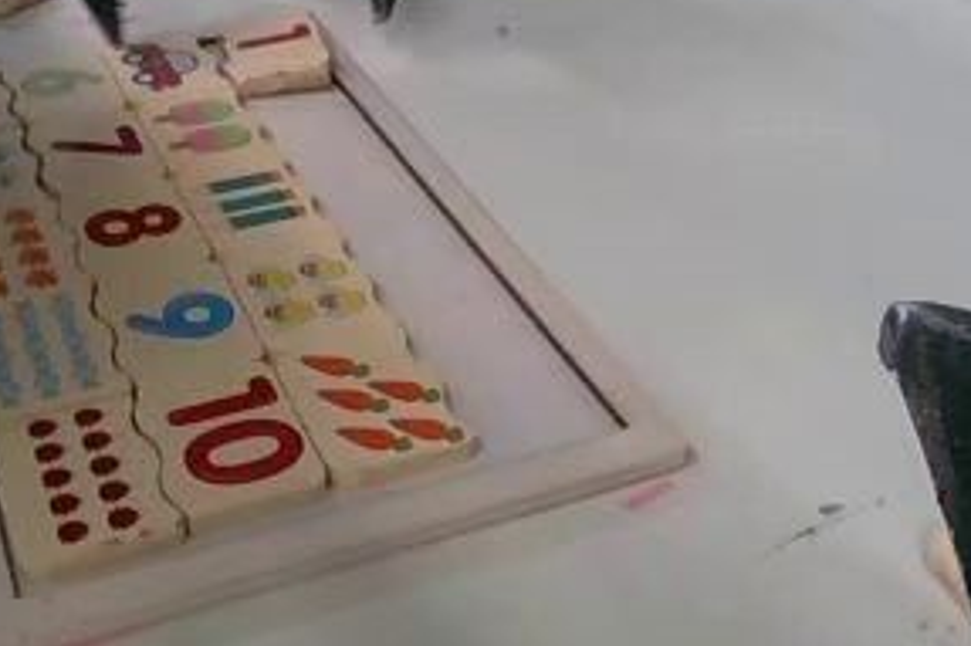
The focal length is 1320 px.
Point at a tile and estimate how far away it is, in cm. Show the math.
Location: (76, 475)
Endpoints: (6, 511), (158, 466)
Size in the image = sqrt((158 - 6)**2 + (511 - 466)**2) = 159 px
Real size ~ 2.7 cm
Distance from the camera = focal length * real size / size in the image = 1320 * 2.7 / 159 = 22.4 cm
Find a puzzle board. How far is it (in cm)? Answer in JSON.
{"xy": [414, 289], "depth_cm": 28.0}
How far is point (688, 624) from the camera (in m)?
0.211
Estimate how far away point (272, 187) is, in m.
0.308
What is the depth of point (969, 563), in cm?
9.2
